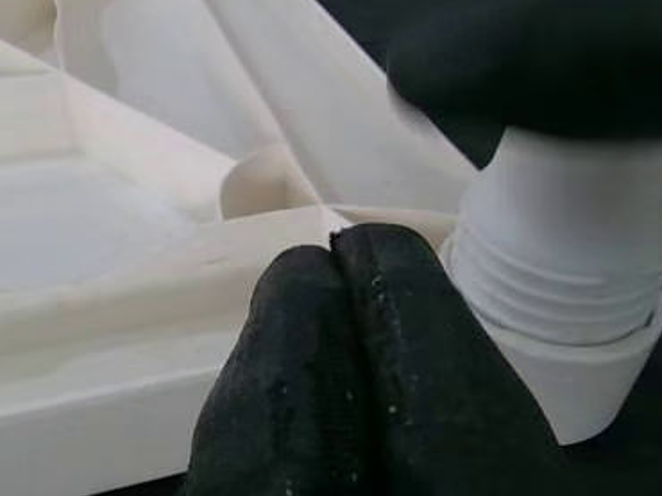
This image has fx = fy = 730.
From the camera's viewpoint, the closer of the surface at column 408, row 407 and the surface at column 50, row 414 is the surface at column 408, row 407.
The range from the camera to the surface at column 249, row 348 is 7.1 cm.
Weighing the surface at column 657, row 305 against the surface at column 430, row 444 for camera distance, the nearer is the surface at column 430, row 444.
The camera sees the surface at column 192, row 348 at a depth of 15.6 cm.
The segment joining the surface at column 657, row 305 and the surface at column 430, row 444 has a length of 13.3 cm.
